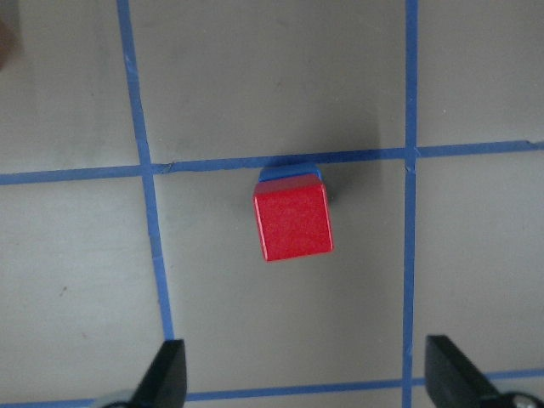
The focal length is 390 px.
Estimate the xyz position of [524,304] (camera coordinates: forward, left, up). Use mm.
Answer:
(387, -245, -103)

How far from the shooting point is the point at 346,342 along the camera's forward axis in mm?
395

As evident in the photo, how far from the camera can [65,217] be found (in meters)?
0.361

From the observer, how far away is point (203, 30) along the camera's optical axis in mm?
326

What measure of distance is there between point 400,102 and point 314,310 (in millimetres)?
211

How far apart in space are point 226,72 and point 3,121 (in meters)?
0.199

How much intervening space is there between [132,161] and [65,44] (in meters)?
0.110

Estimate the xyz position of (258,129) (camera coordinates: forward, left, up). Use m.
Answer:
(0.346, 0.016, 0.063)

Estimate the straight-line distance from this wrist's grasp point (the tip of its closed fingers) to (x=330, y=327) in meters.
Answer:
0.244

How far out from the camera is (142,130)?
1.129ft

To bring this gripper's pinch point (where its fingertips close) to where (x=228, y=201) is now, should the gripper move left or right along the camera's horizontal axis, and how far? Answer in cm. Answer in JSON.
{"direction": "left", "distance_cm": 5.6}

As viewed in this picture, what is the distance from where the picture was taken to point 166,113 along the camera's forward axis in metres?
0.341

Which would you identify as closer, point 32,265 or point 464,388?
point 464,388

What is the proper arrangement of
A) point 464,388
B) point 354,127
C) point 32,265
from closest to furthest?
1. point 464,388
2. point 354,127
3. point 32,265

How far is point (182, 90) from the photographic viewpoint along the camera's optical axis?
337mm

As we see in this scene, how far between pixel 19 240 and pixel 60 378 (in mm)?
149

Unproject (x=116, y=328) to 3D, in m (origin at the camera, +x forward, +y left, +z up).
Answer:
(0.387, 0.159, -0.126)

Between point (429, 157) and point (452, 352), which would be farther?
point (429, 157)

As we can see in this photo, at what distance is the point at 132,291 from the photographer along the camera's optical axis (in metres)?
0.379

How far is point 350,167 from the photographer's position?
35.4 centimetres

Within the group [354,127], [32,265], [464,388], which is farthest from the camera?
[32,265]

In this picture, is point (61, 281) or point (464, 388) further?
point (61, 281)

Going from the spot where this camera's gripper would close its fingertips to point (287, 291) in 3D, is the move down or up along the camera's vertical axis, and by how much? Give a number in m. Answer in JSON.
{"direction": "down", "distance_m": 0.028}

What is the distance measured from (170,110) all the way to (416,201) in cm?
23.6

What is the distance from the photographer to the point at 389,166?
0.354 meters

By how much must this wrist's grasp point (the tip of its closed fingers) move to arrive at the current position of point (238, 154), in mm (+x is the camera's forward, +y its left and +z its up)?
(191, 45, 102)

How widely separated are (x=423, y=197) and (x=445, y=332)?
0.470 feet
